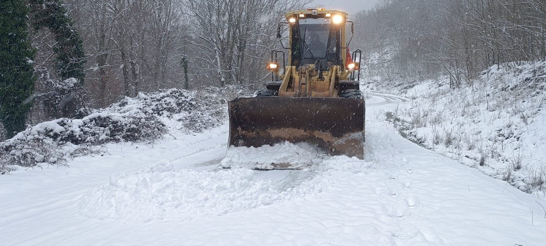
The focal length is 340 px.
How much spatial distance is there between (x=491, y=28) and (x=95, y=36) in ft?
59.8

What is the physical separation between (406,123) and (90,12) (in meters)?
15.4

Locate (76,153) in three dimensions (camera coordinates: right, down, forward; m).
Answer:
(-4.17, 0.66, 7.21)

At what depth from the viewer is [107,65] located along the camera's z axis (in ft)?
46.8

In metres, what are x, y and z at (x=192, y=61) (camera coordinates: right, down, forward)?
(-5.91, -4.53, 24.73)

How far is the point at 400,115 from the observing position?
47.1 feet

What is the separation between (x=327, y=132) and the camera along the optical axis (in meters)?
6.42

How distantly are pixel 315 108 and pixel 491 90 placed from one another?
27.5 ft

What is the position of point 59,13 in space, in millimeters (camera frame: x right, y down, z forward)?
(-8002, -4107, 12682)

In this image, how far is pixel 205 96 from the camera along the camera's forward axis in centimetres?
1541

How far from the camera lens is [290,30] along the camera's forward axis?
8.50 metres

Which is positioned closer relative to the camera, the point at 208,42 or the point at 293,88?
the point at 293,88

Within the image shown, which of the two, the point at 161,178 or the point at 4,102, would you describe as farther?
the point at 4,102

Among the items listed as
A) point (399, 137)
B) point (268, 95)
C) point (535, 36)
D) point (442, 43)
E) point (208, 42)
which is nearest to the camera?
point (268, 95)

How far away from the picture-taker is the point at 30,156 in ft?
21.2

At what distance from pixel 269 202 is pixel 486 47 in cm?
1510

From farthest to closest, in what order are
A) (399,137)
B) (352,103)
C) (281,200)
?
(399,137) → (352,103) → (281,200)

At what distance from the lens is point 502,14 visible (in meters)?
14.0

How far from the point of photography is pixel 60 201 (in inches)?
181

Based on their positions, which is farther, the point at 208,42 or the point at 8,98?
the point at 208,42

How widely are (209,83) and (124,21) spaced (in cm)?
703

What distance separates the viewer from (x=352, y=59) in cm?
803

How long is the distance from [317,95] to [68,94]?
9.27m
